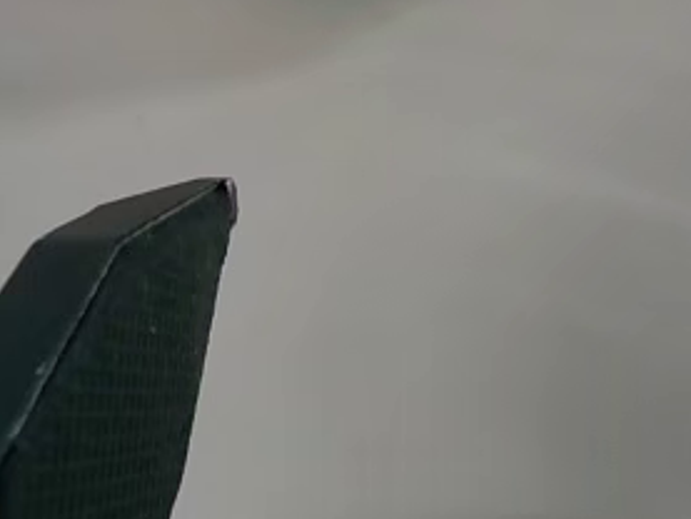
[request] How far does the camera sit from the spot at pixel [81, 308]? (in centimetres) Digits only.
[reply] 7.1
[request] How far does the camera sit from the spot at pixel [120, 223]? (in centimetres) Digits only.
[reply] 8.3
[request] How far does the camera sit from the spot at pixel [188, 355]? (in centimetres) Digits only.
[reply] 9.2
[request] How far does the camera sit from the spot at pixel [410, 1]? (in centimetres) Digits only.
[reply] 23.2
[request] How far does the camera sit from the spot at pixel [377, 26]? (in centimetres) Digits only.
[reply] 22.7
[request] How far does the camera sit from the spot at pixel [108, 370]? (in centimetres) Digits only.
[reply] 7.4
